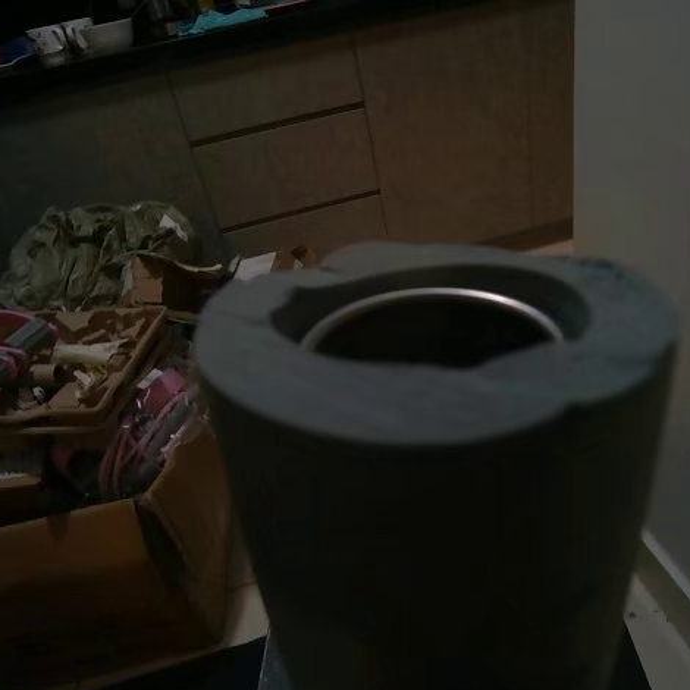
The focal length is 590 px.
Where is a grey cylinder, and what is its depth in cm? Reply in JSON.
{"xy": [442, 469], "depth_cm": 5.2}
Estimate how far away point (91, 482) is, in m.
0.818
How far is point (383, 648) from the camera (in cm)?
6.0
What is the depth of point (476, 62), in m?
1.415
